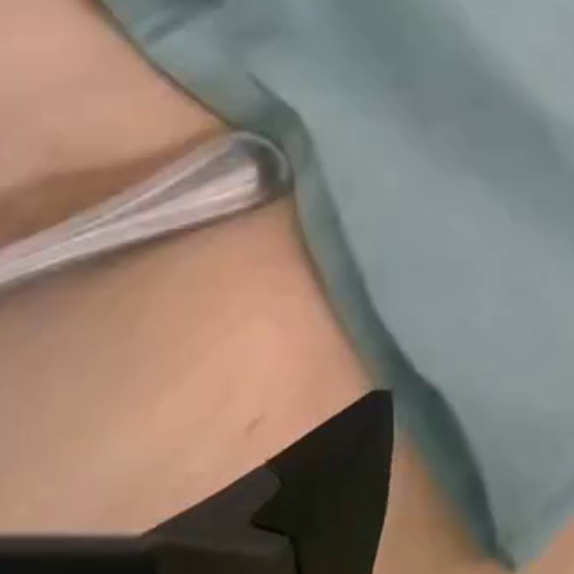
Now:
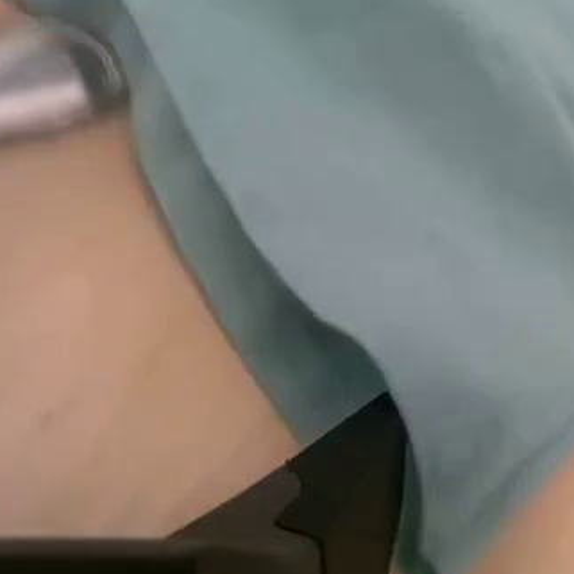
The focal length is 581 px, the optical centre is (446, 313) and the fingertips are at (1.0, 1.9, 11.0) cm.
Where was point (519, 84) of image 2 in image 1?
out of view
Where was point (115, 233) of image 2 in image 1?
[286, 288]
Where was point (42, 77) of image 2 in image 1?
[233, 174]
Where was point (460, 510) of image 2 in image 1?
[528, 507]
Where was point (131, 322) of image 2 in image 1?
[300, 356]
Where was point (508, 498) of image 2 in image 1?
[573, 496]
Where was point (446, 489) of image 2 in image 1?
[513, 494]
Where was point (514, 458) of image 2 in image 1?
out of view
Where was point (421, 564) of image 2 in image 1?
[498, 550]
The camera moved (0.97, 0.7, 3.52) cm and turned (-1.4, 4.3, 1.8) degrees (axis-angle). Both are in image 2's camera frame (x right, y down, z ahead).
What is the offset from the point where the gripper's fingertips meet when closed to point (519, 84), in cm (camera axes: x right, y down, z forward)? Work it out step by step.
Match in image 1: out of view, so can't triangulate
Depth ≈ 16.6 cm
Right of the camera = (x − centre x) × depth ÷ focal length = (519 − 446) × 16.6 ÷ 581 = 2.1 cm
Down from the camera = (y − centre y) × depth ÷ focal length = (84 − 313) × 16.6 ÷ 581 = -6.5 cm
Offset = (right, down, depth) − fingertips = (2.1, -6.5, 16.6) − (1.0, 1.9, 11.0) = (1.1, -8.4, 5.6) cm
Between the fingers? no
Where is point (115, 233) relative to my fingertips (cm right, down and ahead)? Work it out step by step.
Match in image 1: (286, 288)
Lens distortion: small
With the camera's turn undone = (286, 288) rotated by (1.4, -4.3, -1.8) degrees = (237, 279)
Shift in x = 237 − 115 = 122 px
Pixels from centre = 237 − 446 = -209 px
Depth = (focal length × move right − pixels from centre × move ahead) ÷ shift = (581 × 0.97 − (-209) × 3.52) ÷ 122 = (563.57 − (-735.68)) ÷ 122 = 1299.25 ÷ 122 = 10.6 cm
Right of the camera = (x − centre x) × depth ÷ focal length = (115 − 446) × 10.6 ÷ 581 = -6.0 cm
Down from the camera = (y − centre y) × depth ÷ focal length = (233 − 313) × 10.6 ÷ 581 = -1.5 cm
Offset = (right, down, depth) − fingertips = (-6.0, -1.5, 10.6) − (1.0, 1.9, 11.0) = (-7.0, -3.4, -0.4) cm
Between the fingers? no
